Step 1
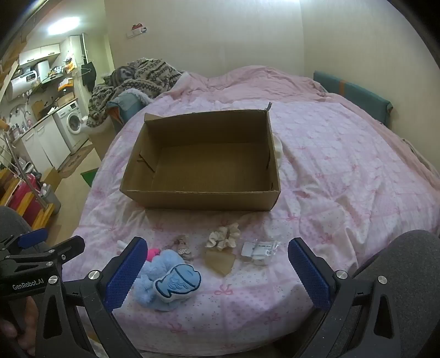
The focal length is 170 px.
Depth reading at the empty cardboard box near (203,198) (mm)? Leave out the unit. 278
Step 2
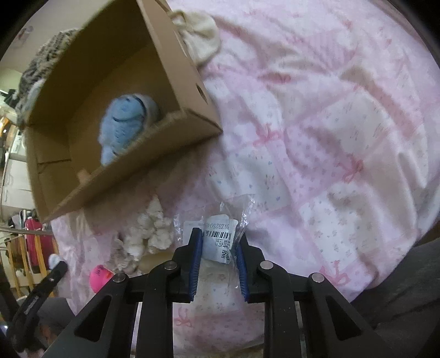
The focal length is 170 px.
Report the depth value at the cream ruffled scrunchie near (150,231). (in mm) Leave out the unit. 140
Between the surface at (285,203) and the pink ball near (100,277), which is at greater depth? pink ball near (100,277)
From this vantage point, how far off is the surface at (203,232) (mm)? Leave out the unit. 126
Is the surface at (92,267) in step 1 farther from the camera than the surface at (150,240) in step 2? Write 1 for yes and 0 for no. 1
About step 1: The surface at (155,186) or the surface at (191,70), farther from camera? surface at (191,70)
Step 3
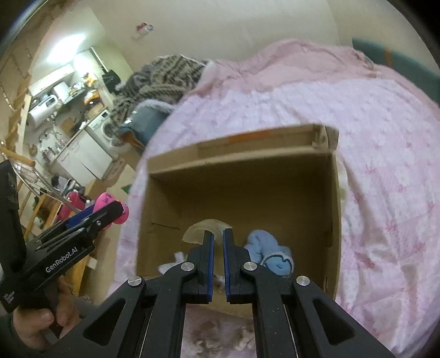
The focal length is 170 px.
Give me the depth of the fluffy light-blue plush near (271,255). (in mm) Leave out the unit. 202
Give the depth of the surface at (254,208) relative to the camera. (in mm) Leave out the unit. 282
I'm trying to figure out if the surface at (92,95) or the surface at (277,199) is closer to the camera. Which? surface at (277,199)
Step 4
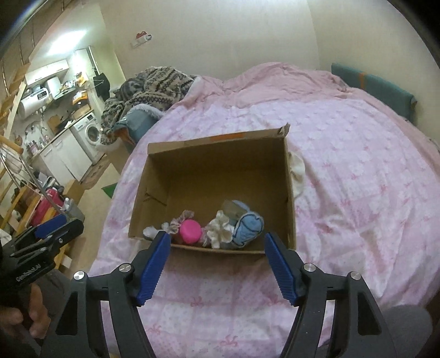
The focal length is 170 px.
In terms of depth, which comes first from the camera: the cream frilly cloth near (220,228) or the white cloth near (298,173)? cream frilly cloth
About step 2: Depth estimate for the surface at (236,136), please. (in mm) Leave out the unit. 147
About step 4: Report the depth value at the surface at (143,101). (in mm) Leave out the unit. 674
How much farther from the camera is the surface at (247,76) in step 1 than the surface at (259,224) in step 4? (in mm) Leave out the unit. 1004
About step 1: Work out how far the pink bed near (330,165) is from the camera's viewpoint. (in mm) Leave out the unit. 392
